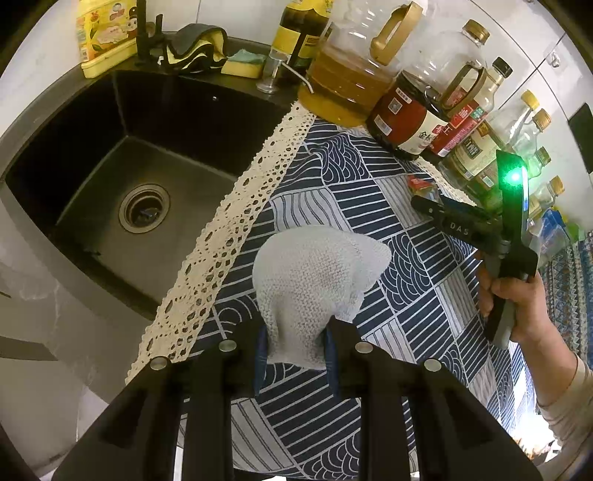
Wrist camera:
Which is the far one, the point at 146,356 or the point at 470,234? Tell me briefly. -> The point at 470,234 is the farther one.
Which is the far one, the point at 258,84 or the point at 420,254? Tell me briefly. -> The point at 258,84 is the farther one.
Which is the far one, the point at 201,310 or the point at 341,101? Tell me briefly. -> The point at 341,101 is the farther one.
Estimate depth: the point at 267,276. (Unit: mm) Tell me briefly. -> Roughly 108 mm from the viewpoint.
